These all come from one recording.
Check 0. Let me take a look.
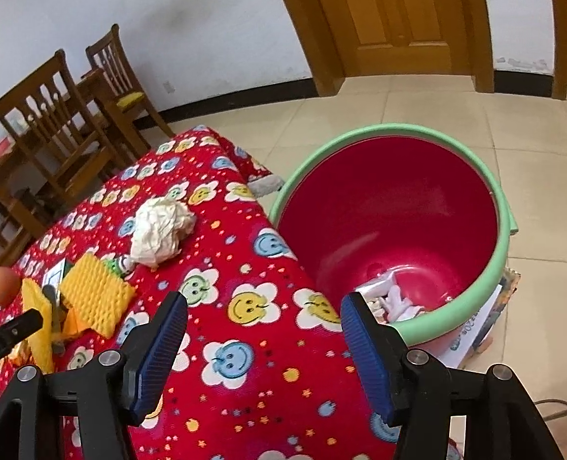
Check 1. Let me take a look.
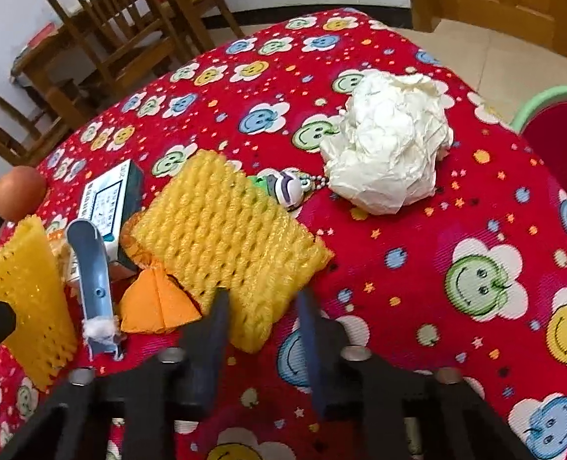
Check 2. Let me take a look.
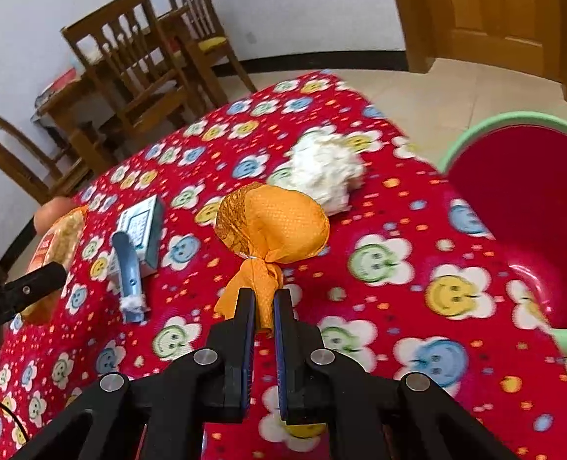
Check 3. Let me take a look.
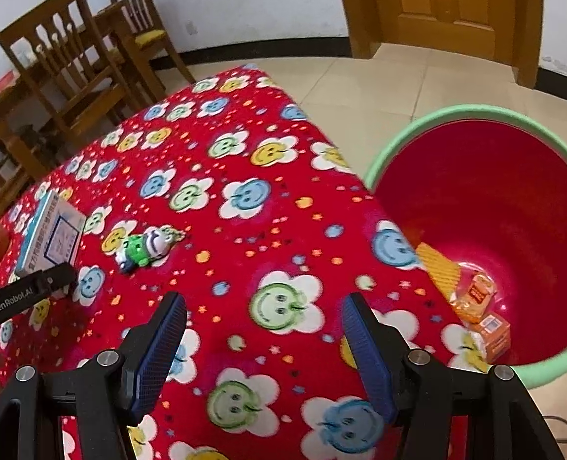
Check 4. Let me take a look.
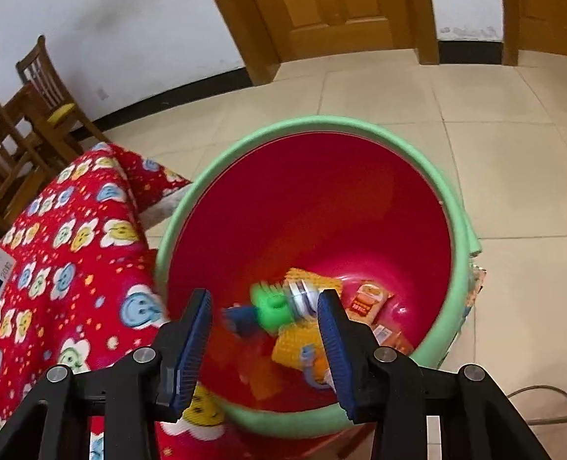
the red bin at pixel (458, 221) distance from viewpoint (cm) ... 16.6
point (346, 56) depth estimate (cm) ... 143.0
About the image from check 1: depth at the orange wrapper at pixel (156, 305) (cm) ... 13.3
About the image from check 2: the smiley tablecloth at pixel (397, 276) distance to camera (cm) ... 17.1
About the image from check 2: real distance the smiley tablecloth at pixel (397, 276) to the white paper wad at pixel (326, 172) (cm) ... 7.9
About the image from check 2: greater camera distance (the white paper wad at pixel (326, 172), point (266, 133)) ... point (266, 133)
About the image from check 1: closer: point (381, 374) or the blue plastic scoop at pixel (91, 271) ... point (381, 374)
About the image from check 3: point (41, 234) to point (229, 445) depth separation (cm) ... 7.7
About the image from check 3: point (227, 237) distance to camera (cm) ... 19.7
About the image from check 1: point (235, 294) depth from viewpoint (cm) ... 11.9
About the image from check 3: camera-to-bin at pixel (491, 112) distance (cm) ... 22.5
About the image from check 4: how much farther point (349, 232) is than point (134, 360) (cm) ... 29.5
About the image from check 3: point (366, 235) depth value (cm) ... 16.9
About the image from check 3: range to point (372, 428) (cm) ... 11.1
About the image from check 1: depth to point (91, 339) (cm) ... 12.8
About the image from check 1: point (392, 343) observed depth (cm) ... 10.6
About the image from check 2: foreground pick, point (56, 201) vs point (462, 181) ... point (462, 181)
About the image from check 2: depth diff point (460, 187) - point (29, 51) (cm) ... -107.8
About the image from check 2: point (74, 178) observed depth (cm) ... 111.1
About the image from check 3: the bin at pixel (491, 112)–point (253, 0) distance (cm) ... 168.1
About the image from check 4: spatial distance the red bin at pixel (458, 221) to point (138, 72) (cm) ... 196.2
